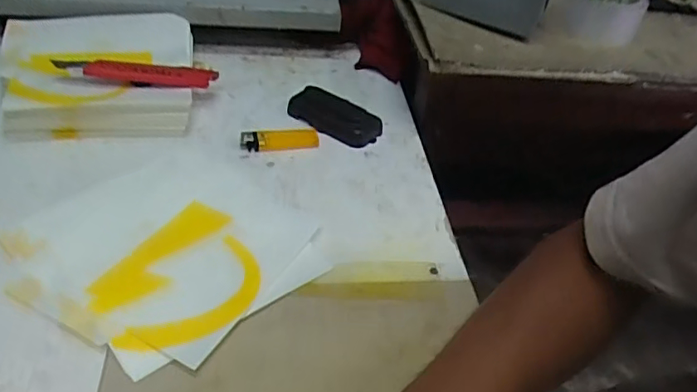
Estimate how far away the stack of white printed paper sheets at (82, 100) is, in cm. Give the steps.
Endpoints: (0, 70), (193, 64)
Physical size ~ 20.8 cm
Apparent size = sqrt((193 - 0)**2 + (70 - 64)**2) = 193 px
Focal length ~ 550 px
Depth = focal length * physical size / apparent size = 550 * 20.8 / 193 = 59.3 cm
